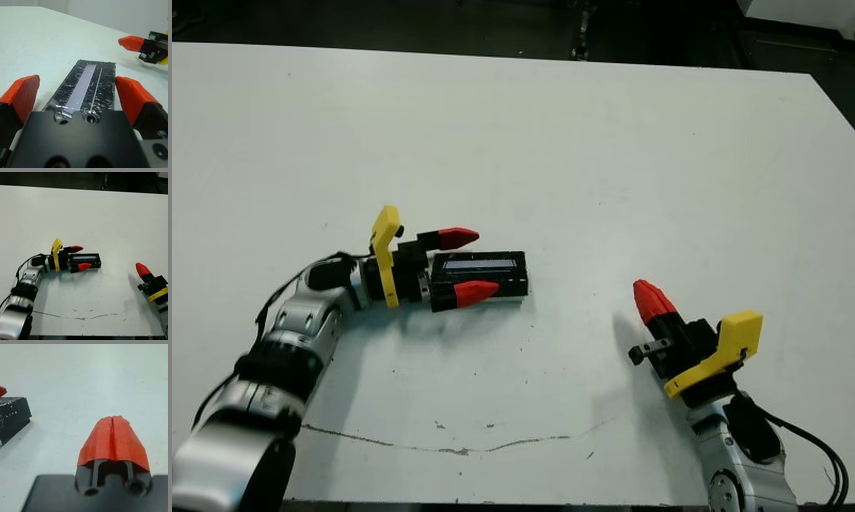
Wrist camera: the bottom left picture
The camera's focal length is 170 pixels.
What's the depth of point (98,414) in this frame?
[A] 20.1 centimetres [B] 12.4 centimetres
A

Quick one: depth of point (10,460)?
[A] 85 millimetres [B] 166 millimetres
B

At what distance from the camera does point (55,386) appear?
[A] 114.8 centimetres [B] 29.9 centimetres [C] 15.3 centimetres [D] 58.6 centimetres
B

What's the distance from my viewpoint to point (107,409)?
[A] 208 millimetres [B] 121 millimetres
A

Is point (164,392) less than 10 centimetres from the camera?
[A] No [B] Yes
A

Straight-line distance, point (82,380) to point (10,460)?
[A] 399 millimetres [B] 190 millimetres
B

